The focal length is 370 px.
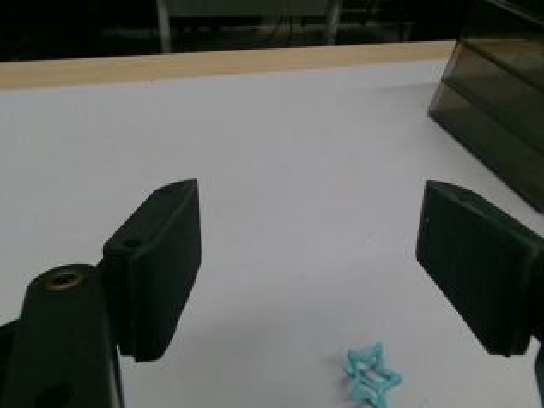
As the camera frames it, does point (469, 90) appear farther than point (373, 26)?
No

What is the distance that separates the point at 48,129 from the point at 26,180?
5.5 centimetres

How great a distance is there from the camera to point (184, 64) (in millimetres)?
381

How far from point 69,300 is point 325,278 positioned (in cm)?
15.2

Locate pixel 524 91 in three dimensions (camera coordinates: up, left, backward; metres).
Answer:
(0.076, -0.172, -0.245)

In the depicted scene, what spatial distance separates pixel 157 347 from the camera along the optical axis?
0.08 metres

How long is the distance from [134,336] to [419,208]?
0.699ft

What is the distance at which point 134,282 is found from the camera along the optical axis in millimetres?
71

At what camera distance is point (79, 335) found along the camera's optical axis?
0.188 feet

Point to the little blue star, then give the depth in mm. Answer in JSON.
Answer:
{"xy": [369, 379], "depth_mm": 162}

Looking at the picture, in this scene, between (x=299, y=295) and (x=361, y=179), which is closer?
(x=299, y=295)

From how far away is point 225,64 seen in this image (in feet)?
1.29

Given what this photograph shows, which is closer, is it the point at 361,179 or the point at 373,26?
the point at 361,179

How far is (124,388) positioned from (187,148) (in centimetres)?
16.3

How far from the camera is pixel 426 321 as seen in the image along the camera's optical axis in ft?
0.61

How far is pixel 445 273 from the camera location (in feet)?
0.31

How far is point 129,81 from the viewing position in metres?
0.34

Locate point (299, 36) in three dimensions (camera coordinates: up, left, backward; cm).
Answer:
(89.1, -14.8, -197.5)
